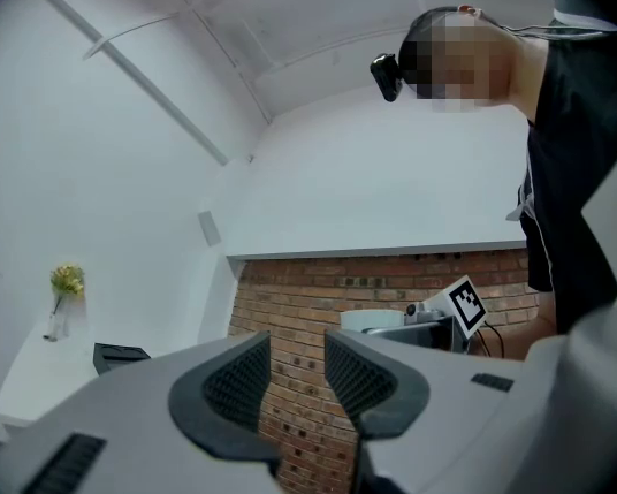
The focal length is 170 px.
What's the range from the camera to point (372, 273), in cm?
80.1 centimeters
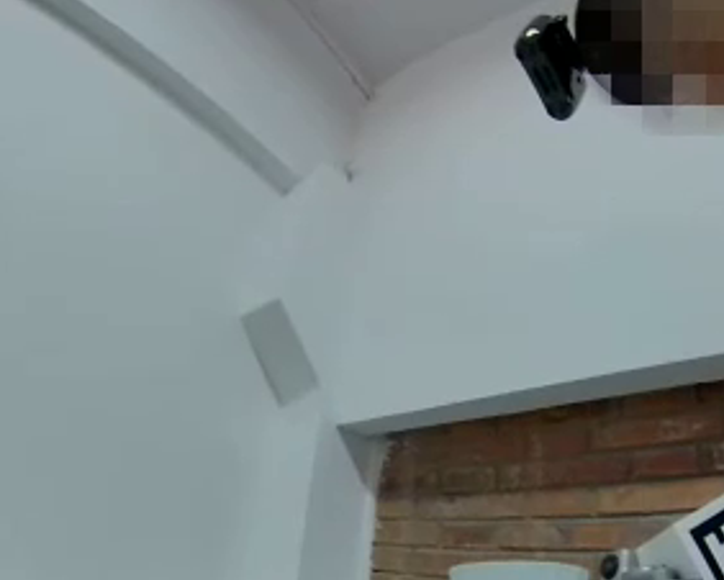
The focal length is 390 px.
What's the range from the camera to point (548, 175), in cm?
87.9 centimeters
